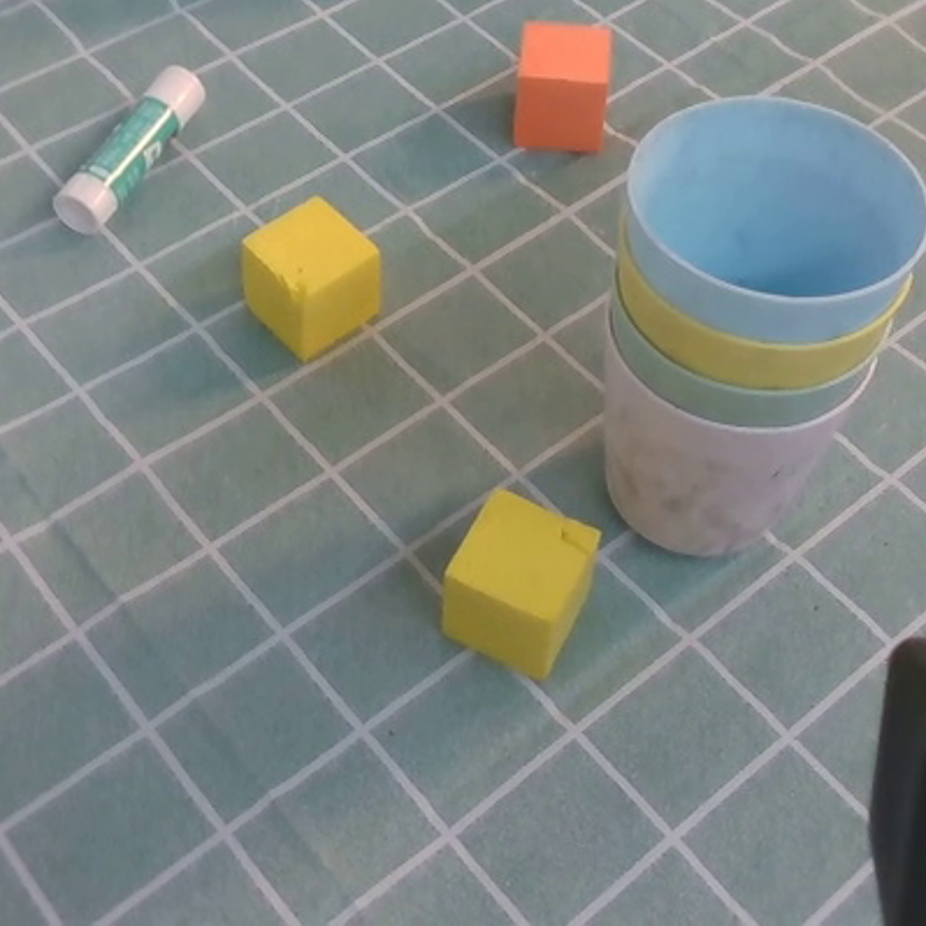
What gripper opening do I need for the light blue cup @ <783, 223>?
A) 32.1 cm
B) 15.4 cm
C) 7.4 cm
C

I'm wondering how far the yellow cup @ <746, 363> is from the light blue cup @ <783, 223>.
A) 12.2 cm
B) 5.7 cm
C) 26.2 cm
B

